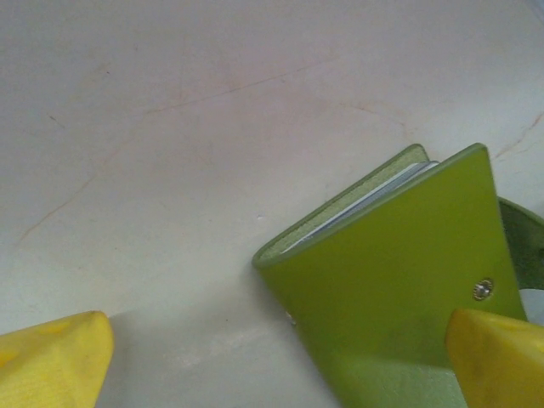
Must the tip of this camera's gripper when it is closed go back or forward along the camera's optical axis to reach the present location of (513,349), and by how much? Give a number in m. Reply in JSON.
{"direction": "back", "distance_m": 0.026}

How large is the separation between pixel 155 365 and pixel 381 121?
114mm

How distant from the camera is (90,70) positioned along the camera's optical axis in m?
0.096

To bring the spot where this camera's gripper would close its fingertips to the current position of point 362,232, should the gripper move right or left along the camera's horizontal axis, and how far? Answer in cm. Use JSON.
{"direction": "right", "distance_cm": 2.5}

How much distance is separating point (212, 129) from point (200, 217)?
0.093ft

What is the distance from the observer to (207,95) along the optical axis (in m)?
0.105

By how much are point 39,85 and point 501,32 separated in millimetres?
161

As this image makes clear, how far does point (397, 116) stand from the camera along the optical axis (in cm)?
12.1

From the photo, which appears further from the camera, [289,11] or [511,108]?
[511,108]

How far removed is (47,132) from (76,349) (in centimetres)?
6.1

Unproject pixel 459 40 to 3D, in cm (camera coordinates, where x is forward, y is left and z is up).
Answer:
(12.3, -7.0, 6.1)

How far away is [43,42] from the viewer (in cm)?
9.3

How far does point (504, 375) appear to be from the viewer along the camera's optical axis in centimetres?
7.1

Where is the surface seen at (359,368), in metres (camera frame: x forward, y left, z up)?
(0.110, -0.029, -0.055)

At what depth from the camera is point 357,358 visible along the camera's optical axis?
109 mm

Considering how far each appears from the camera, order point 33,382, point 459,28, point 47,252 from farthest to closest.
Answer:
point 459,28 → point 47,252 → point 33,382

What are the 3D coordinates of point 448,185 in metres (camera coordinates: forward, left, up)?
(0.101, -0.054, 0.005)

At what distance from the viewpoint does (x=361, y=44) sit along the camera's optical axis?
4.52 inches

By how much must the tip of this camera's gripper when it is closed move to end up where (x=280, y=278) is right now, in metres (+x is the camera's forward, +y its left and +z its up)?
(0.006, -0.001, 0.013)

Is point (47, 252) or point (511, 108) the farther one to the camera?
point (511, 108)

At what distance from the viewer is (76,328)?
0.081 metres

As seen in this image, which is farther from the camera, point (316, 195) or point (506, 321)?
point (316, 195)

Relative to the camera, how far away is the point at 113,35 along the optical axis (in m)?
0.097

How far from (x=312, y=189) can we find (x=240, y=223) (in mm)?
27

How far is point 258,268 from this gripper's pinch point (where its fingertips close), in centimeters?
1.8

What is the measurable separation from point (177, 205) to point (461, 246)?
0.093 metres

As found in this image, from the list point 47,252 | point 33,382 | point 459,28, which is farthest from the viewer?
point 459,28
